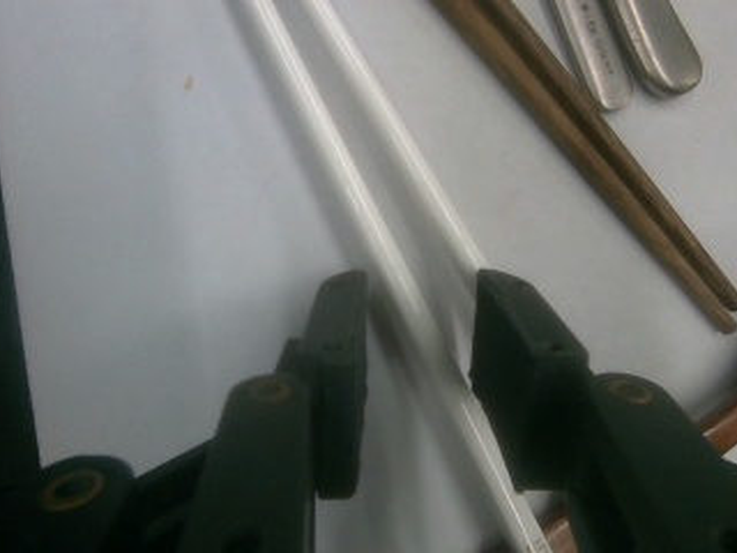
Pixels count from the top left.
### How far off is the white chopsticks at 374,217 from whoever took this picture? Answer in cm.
11.5 cm.

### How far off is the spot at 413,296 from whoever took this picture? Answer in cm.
10.2 cm.

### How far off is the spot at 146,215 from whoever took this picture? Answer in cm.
10.5 cm.

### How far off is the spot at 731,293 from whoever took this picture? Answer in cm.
13.4 cm.

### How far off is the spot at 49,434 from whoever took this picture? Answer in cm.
10.2 cm.

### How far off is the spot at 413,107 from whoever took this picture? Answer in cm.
11.8 cm.

